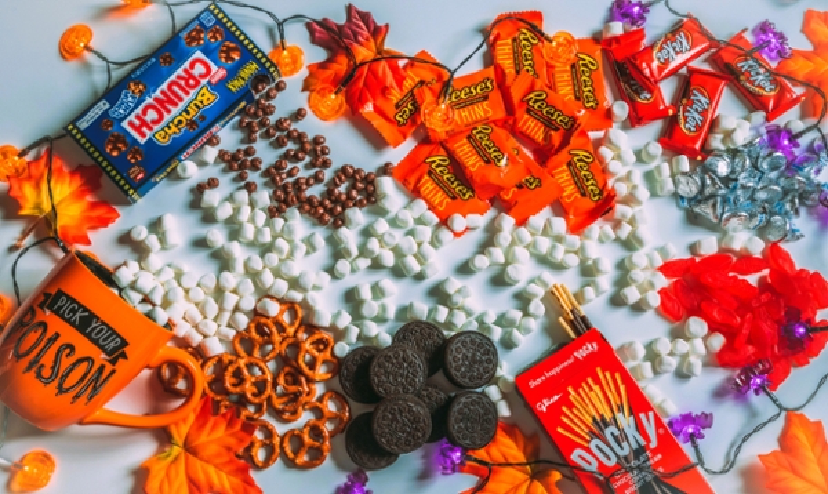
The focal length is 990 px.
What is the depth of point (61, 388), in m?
0.68
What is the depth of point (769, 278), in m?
0.84
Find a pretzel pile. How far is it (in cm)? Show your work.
Pixel: (275, 387)
Edges: (193, 351), (337, 433)
Apparent span = √((337 − 193)² + (433 − 351)²) = 166 px
True span ≈ 13.0 cm
Distance = focal length × true span ÷ apparent span = 990 × 13.0 ÷ 166 = 77.5 cm
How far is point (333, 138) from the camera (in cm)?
80.9
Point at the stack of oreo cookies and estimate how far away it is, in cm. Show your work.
Pixel: (418, 396)
Edges: (345, 433), (497, 359)
Apparent span = √((497 − 345)² + (433 − 359)²) = 169 px
True span ≈ 13.1 cm
Distance = focal length × true span ÷ apparent span = 990 × 13.1 ÷ 169 = 76.7 cm
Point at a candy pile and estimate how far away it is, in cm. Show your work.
Pixel: (750, 307)
Edges: (658, 269), (827, 337)
Apparent span = √((827 − 658)² + (337 − 269)²) = 182 px
True span ≈ 15.2 cm
Distance = focal length × true span ÷ apparent span = 990 × 15.2 ÷ 182 = 82.7 cm
